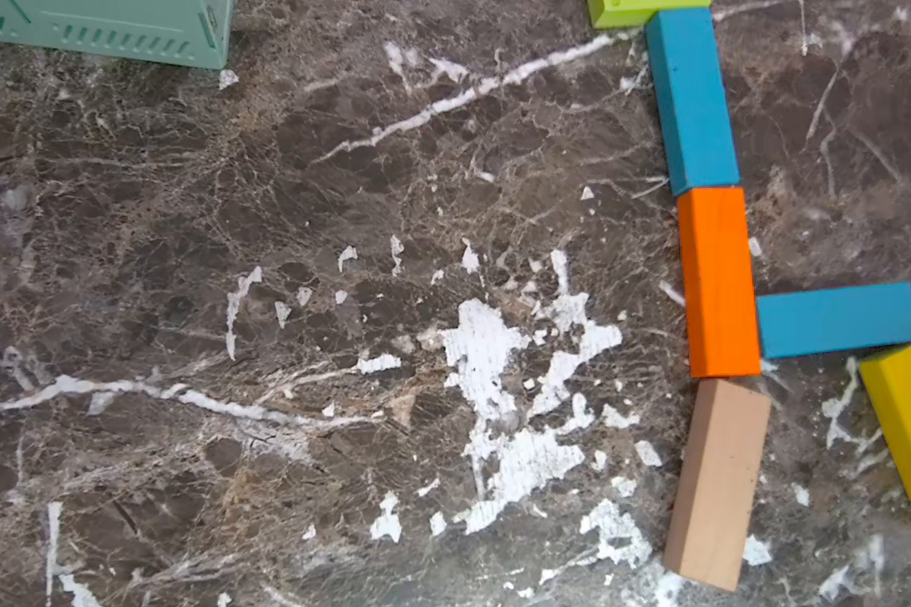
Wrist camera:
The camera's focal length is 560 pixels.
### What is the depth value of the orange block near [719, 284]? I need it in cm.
28.0 centimetres

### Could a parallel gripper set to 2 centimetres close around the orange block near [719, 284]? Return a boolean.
false

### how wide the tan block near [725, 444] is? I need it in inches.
1.4 inches

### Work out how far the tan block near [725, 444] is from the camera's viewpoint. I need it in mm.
271 millimetres

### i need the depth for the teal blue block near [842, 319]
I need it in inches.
11.3 inches

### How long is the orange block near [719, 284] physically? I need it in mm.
89 millimetres

